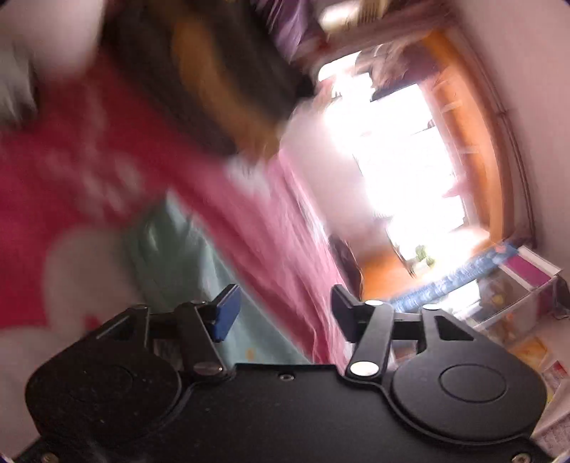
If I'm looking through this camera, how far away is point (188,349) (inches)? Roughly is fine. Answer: 3 inches
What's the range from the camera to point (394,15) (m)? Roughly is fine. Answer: 1.53 metres
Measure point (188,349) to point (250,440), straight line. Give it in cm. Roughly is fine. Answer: 4 centimetres
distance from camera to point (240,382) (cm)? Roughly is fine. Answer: 6 centimetres
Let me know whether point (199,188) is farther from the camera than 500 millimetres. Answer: no
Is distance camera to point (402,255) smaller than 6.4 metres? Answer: yes
